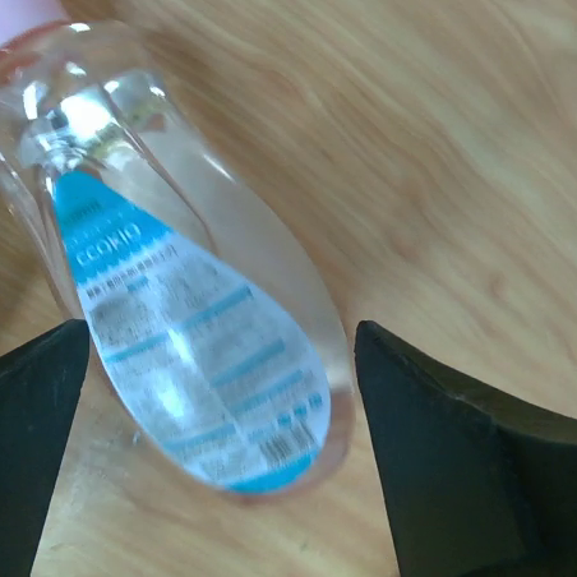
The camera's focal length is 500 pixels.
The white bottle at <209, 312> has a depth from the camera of 0.15 m.
